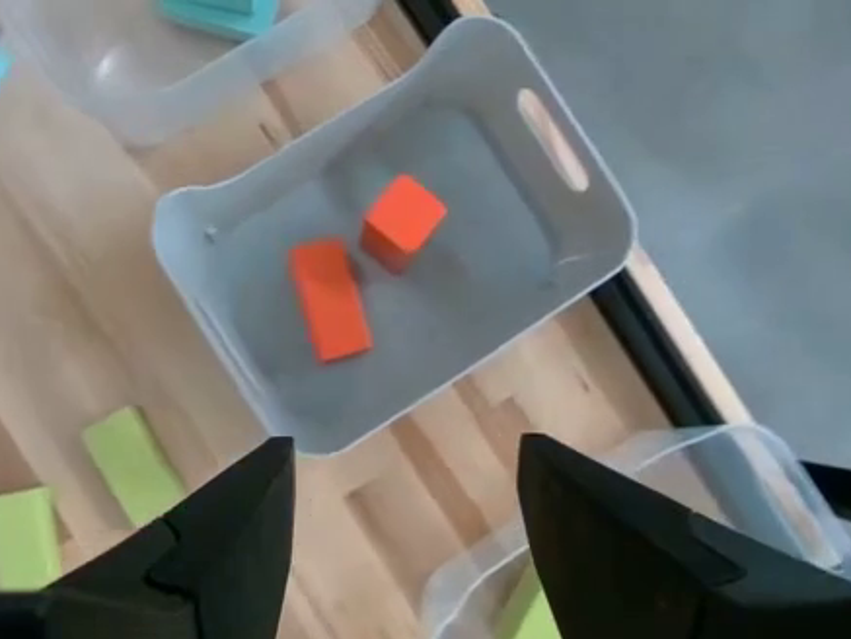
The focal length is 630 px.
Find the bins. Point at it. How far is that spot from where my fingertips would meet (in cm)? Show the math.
Where the fingertips would meet: at (417, 459), depth ≈ 10.9 cm
Bins: at (390, 293), depth ≈ 37.1 cm
Ahead = object depth - fingertip depth = 37.1 - 10.9 = 26.2 cm
Right of the fingertips ≈ 1.0 cm
Down from the fingertips ≈ -5.3 cm
Straight-line distance = sqrt(ahead^2 + right^2 + down^2) = sqrt(26.2^2 + 1.0^2 + (-5.3)^2) = 26.7 cm
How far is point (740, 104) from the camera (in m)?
1.327
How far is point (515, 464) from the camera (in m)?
0.370
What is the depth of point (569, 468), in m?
0.090
